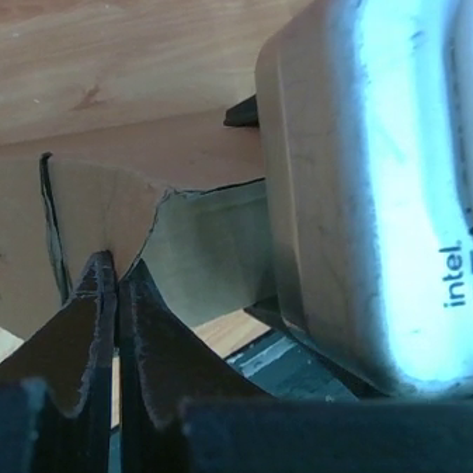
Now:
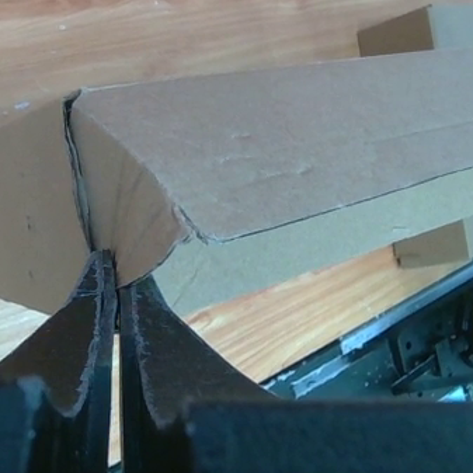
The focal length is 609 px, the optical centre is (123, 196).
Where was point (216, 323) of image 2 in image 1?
hidden
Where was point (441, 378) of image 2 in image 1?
hidden
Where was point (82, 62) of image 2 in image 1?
[35, 68]
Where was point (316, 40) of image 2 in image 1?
[262, 37]
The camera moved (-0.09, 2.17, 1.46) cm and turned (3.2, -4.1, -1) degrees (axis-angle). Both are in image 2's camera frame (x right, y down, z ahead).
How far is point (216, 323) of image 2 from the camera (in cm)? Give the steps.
Match in image 1: hidden, so can't triangulate
Estimated depth ~ 39.0 cm
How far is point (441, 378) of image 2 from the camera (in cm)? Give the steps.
Match in image 1: hidden, so can't triangulate
Estimated depth ~ 47.8 cm
